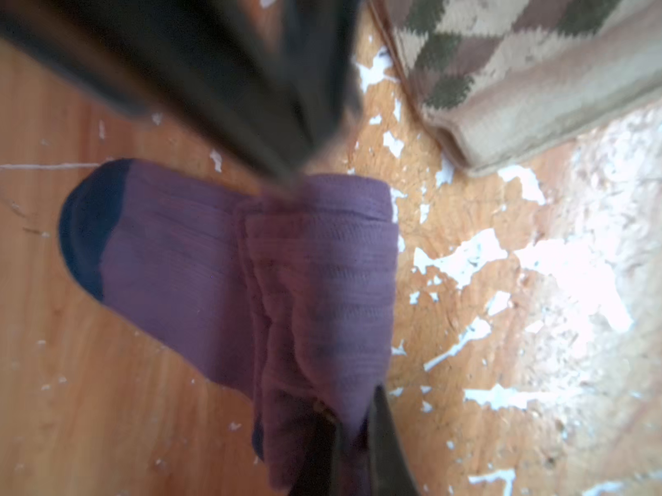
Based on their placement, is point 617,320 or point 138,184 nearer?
point 617,320

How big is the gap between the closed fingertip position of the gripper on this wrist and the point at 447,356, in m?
0.04

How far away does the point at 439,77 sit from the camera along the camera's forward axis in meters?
0.09

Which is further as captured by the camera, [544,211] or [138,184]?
[138,184]

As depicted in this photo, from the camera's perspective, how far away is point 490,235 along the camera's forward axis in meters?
0.10

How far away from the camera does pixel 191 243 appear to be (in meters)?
0.14

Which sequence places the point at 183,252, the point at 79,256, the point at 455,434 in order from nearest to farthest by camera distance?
the point at 455,434 < the point at 183,252 < the point at 79,256

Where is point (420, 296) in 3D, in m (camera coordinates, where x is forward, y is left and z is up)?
(0.107, -0.035, -0.018)

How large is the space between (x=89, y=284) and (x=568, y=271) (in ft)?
0.74

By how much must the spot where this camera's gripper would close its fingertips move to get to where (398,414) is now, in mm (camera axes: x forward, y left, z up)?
(17, -22, -15)

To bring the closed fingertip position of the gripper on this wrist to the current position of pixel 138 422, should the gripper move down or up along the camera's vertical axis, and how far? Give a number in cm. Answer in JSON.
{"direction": "down", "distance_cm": 4.4}

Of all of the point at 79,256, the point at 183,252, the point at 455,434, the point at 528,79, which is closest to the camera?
the point at 528,79

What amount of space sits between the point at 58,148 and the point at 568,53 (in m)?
0.26

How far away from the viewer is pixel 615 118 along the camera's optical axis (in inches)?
3.21

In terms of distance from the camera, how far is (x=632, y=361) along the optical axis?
0.08m

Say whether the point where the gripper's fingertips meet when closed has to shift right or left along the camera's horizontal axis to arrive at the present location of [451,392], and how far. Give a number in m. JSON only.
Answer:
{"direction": "right", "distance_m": 0.041}

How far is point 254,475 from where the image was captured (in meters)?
0.14

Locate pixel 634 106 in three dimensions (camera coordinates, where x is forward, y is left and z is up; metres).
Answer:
(0.075, -0.091, 0.040)

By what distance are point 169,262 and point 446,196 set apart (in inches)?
5.22

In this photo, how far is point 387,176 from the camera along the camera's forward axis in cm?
10.9

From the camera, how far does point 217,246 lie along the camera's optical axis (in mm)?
132

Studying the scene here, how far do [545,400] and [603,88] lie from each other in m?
0.09

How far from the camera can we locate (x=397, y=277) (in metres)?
0.11

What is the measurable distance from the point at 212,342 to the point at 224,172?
7.7 centimetres

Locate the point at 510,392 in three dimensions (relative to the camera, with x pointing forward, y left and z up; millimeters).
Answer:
(97, -65, -49)
